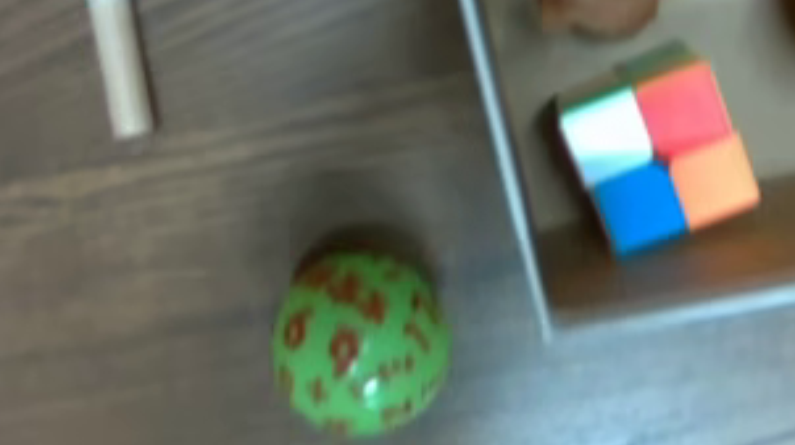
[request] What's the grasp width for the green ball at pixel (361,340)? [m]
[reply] 0.060
